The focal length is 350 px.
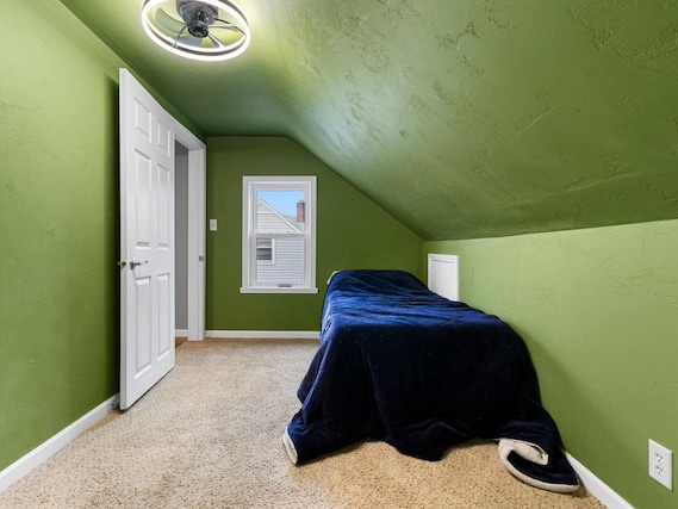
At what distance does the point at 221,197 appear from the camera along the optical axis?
3.50m

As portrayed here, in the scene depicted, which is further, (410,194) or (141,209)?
(410,194)

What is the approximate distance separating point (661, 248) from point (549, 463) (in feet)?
3.02

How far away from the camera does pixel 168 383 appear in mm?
2313

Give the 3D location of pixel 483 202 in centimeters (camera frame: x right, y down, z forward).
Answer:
(73, -27, 179)

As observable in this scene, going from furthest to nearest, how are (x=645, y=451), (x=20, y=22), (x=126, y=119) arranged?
(x=126, y=119) → (x=20, y=22) → (x=645, y=451)

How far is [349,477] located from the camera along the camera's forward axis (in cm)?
137

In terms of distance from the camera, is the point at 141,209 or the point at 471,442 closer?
the point at 471,442

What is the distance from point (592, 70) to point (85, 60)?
215cm

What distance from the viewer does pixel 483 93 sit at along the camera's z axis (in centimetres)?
108

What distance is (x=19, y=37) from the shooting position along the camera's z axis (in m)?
1.33

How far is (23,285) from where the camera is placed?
4.44 feet

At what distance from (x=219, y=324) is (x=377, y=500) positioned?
104 inches

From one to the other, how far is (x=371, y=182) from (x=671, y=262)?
2.03 m

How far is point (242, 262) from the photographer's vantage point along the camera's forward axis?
3522mm

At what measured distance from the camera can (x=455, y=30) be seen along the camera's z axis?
95 cm

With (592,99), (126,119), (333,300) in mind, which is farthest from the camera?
(333,300)

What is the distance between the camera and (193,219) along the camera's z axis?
337 cm

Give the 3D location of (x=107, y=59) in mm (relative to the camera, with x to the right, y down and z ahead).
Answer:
(-1300, -1097, 1880)

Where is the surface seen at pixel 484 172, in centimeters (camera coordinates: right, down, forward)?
(62, -35, 151)

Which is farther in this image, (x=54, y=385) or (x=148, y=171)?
(x=148, y=171)

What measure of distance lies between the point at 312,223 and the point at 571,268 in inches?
96.2

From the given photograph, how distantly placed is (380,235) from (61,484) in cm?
294
